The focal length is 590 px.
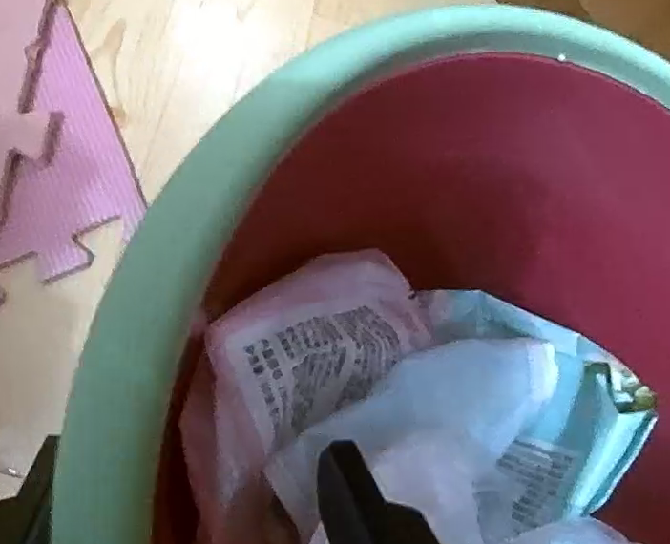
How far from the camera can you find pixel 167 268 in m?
0.09

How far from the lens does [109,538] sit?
75 millimetres

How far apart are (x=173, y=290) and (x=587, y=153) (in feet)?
0.47

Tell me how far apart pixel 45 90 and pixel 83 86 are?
0.03m

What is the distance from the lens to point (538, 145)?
0.572 ft

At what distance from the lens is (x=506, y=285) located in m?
0.23

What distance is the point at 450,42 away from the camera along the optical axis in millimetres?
134

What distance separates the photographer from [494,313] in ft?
0.74

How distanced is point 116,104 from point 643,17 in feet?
1.19

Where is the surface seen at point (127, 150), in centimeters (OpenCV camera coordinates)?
(-13.1, -8.0, 35.3)

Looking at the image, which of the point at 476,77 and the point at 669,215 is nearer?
the point at 476,77

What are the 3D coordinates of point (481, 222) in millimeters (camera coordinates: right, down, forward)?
(53, -18, 205)

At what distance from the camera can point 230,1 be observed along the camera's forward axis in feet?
1.35

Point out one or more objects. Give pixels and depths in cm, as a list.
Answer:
- green-rimmed bin (127, 414): 8.2 cm

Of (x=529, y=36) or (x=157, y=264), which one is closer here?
(x=157, y=264)

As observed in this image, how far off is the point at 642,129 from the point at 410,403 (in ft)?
0.38

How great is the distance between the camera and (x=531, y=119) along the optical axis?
0.17m

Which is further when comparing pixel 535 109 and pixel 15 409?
pixel 15 409
